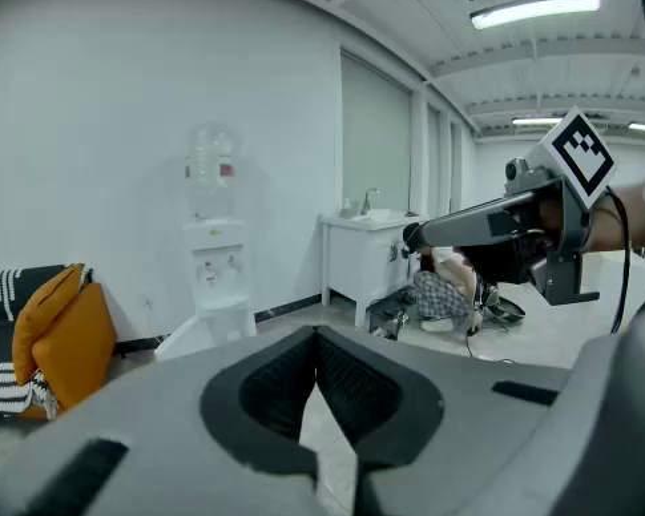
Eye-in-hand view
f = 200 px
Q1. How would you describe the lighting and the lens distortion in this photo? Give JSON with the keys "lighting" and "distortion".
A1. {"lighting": "bright indoor light with ceiling lamps", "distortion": "wide-angle, fisheye-like"}

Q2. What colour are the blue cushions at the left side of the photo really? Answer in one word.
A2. Orange

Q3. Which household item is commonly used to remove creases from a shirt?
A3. A clothes iron

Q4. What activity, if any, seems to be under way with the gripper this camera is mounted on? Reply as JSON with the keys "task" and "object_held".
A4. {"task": "unclear, no manipulation visible yet", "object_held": null}

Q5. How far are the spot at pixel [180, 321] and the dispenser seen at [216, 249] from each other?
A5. 72.1 cm

